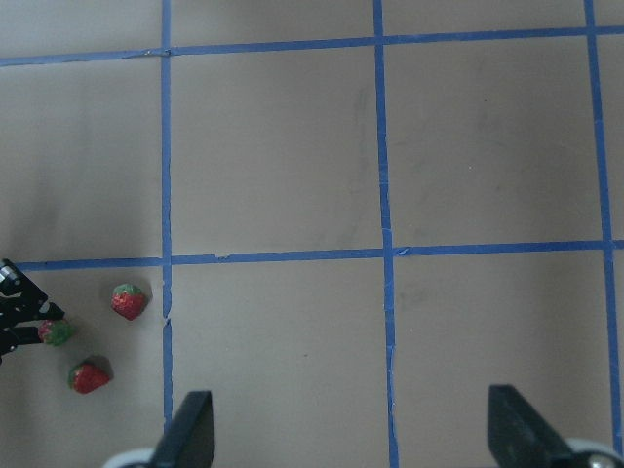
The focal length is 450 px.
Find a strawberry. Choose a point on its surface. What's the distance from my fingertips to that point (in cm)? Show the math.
Where the fingertips would meet: pixel (347, 398), depth ≈ 16.0 cm
Strawberry: pixel (129, 301), depth ≈ 47.1 cm
Forward = object depth - fingertip depth = 47.1 - 16.0 = 31.1 cm
Right of the fingertips ≈ -20.4 cm
Down from the fingertips ≈ 1.2 cm
Total distance = √(forward² + right² + down²) = √(31.1² + (-20.4)² + 1.2²) = 37.2 cm
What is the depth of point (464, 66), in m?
0.49
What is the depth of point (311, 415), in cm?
48.8
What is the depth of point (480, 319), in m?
0.48
